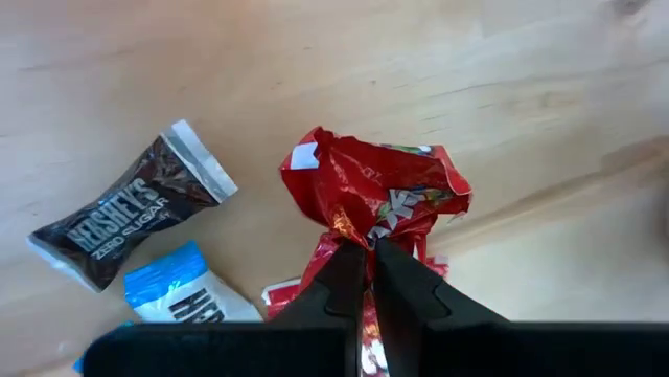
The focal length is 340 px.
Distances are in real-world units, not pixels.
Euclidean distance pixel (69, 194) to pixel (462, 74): 161 millimetres
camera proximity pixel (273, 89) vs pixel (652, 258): pixel (273, 89)
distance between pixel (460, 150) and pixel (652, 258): 125 millimetres
